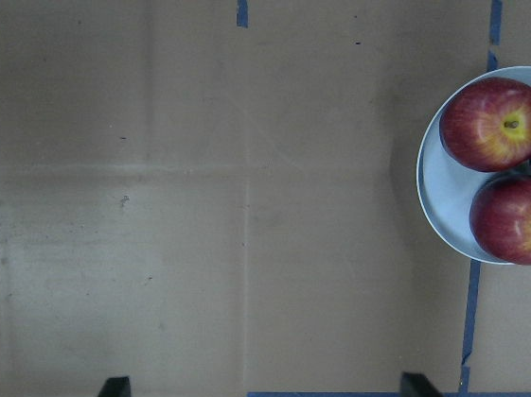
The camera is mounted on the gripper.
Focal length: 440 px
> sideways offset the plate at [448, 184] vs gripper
right by 195 mm
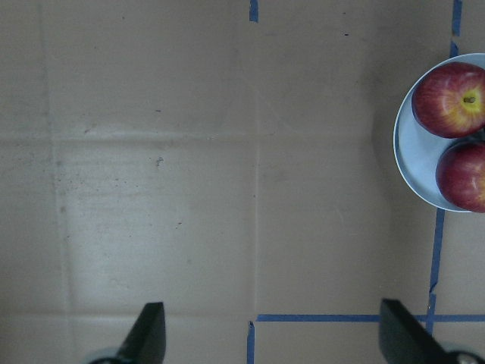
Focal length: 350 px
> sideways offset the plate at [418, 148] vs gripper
right by 195 mm
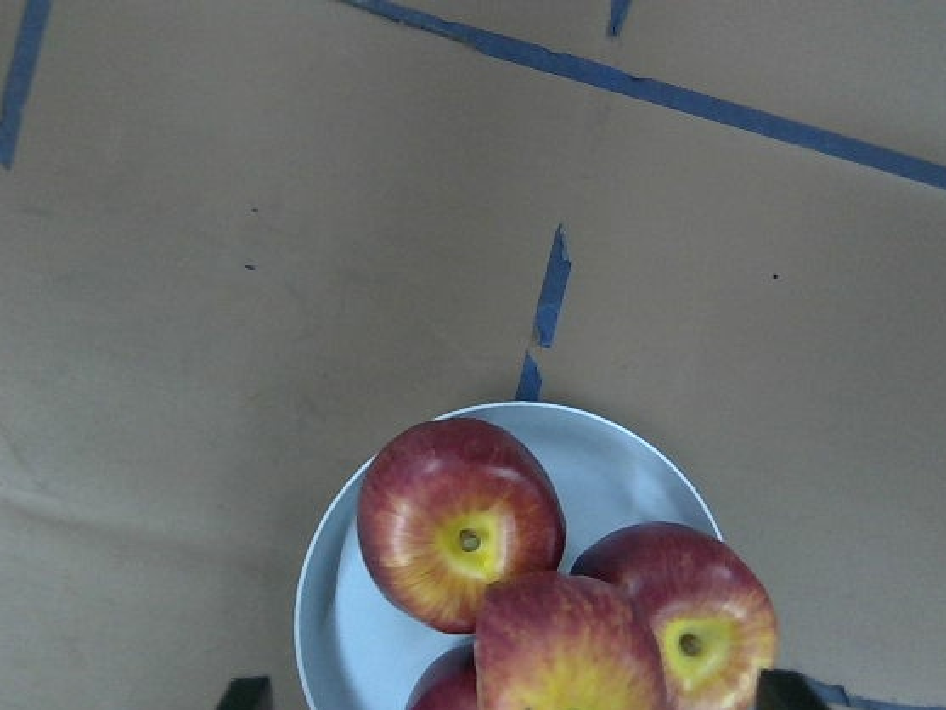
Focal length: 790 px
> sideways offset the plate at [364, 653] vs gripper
left by 49 mm
